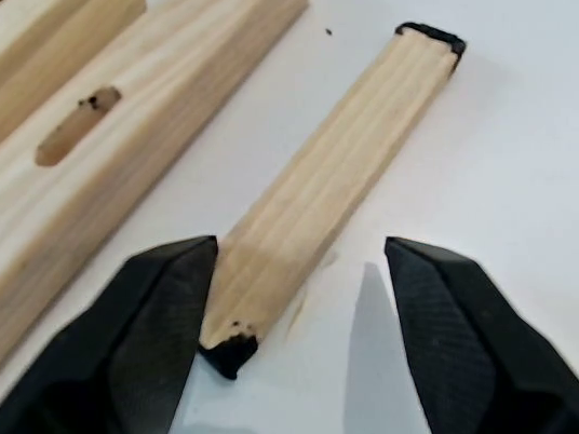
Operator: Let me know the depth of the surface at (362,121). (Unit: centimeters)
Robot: Approx. 11.9 cm.
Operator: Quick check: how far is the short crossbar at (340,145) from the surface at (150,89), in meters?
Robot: Approx. 0.068 m.
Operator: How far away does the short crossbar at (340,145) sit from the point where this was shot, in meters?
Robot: Approx. 0.116 m.
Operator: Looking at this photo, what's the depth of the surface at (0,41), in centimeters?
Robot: Approx. 11.6 cm.
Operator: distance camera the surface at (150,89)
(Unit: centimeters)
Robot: Approx. 11.6 cm.
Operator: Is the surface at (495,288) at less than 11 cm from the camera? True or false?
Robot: True.
